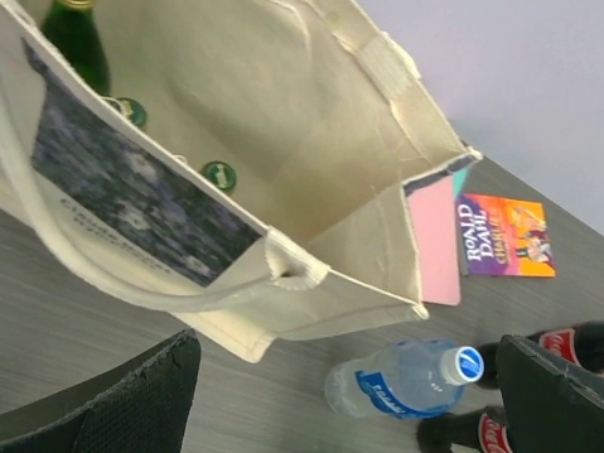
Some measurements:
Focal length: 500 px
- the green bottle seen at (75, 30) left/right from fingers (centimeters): 21.5 left
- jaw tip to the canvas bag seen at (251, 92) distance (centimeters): 32.1
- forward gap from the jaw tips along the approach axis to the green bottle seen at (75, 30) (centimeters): 30.7
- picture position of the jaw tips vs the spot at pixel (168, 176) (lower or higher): lower
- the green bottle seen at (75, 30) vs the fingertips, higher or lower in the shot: higher
